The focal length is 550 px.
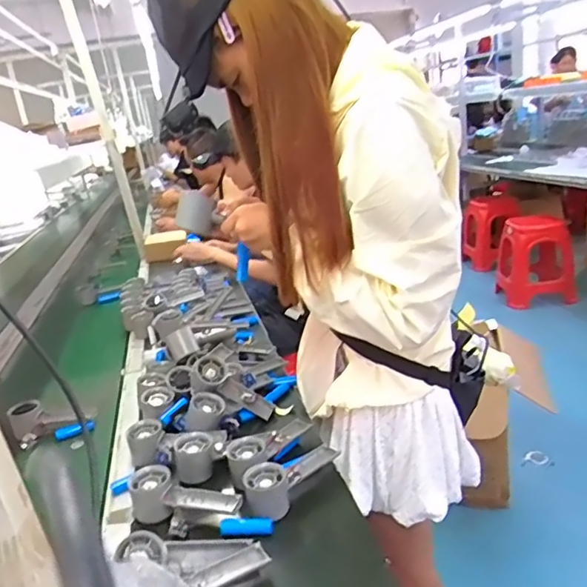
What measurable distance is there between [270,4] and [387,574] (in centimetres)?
67.0

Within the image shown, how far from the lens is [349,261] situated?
0.718 meters

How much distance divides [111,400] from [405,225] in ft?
2.459

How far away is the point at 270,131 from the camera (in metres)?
0.692

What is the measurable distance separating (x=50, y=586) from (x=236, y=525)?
0.308m

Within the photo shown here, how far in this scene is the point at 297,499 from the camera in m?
0.746

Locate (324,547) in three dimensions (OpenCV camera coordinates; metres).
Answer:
(0.037, 0.307, 0.661)

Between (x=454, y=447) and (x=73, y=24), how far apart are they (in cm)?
188.0

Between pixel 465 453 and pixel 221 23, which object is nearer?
pixel 221 23

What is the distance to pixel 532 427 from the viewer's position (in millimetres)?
1905

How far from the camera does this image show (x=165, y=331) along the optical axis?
120.0cm

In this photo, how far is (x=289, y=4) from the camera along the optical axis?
2.152 feet

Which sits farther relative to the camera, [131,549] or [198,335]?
[198,335]

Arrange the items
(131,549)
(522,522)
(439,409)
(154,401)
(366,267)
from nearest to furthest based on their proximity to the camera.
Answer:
(131,549) → (366,267) → (439,409) → (154,401) → (522,522)

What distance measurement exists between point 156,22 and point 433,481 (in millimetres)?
781

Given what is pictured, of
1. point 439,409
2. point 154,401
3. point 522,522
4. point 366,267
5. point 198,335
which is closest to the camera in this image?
point 366,267

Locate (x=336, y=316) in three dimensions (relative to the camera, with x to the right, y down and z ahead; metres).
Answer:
(0.059, 0.033, 0.761)

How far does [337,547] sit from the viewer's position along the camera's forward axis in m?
0.657

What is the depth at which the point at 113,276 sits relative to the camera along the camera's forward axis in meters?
2.147

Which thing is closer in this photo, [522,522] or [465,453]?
[465,453]

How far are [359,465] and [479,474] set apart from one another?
0.748 feet

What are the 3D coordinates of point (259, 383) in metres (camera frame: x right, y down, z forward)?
(-0.065, 0.171, 1.036)

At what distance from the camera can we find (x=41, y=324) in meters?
1.574
